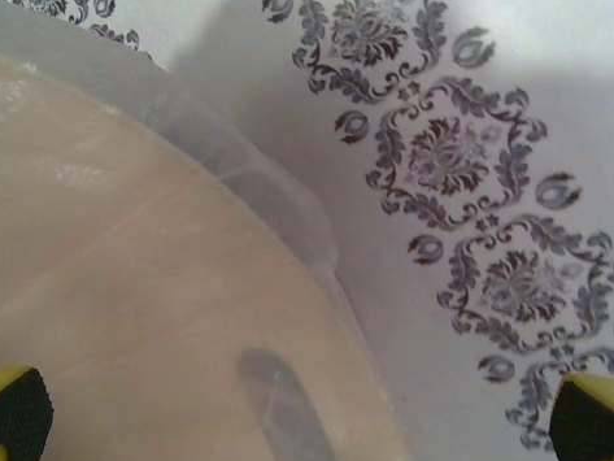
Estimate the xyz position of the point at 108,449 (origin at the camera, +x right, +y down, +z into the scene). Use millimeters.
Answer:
(-85, 94, 219)

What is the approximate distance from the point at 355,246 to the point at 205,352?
8.1cm

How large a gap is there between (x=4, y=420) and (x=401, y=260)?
16.9 centimetres

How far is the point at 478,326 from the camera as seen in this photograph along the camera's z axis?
0.218m

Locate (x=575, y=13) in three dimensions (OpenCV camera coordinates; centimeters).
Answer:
(8.8, -7.1, 16.5)

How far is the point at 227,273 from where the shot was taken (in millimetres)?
167

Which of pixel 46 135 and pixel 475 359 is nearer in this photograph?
pixel 46 135

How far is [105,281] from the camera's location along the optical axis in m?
0.178

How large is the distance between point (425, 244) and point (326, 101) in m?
0.073

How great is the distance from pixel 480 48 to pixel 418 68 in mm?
23

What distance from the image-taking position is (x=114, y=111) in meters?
0.128

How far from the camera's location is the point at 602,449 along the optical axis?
0.082 m

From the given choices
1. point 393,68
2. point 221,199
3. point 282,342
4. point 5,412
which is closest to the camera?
point 5,412

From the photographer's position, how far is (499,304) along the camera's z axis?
211 millimetres

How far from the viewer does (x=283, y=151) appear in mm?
230

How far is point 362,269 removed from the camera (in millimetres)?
234

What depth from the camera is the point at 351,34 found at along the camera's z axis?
7.84 inches

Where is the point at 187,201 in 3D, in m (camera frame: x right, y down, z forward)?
(-0.035, -0.009, 0.150)

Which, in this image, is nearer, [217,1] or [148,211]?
[148,211]

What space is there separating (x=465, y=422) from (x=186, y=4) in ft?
0.752

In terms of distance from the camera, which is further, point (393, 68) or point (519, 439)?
point (519, 439)

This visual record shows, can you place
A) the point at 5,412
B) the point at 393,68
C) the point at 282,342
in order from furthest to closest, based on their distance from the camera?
the point at 393,68 → the point at 282,342 → the point at 5,412

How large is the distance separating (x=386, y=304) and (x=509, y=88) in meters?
0.106
